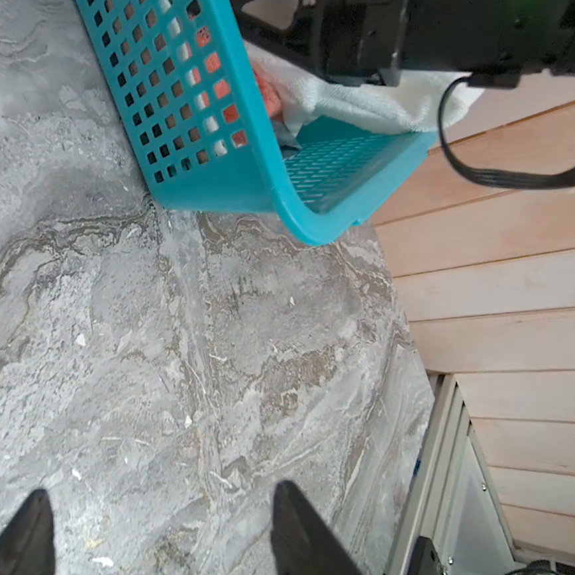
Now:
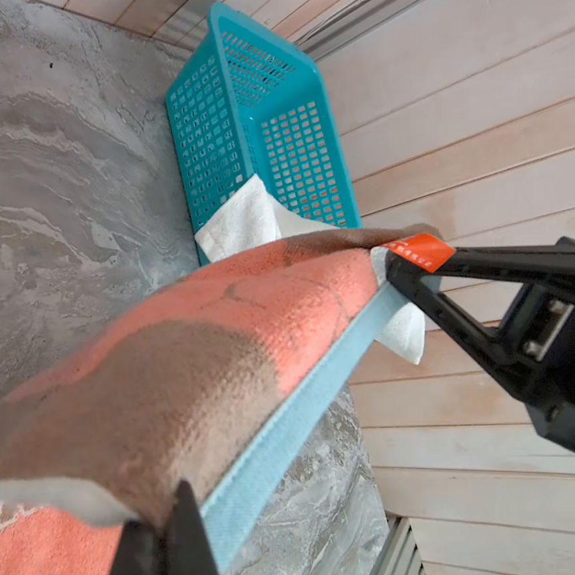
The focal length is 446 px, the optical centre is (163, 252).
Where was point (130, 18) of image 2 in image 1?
out of view
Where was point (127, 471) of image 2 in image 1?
moved
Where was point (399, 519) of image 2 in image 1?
[442, 377]
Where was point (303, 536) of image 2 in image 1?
[330, 460]
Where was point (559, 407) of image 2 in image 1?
moved
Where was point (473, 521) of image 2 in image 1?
[542, 368]
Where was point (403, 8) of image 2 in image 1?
out of view
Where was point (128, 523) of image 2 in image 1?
on the gripper
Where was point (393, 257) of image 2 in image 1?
moved
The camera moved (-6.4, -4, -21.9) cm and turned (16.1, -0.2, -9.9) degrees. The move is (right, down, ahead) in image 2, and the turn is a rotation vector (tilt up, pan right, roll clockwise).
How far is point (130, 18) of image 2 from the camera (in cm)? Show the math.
In image 1: out of view, so can't triangulate
Depth by eye ≈ 50.8 cm
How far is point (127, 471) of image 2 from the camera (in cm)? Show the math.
In image 1: it moved, so can't triangulate
Depth by eye ≈ 9.1 cm
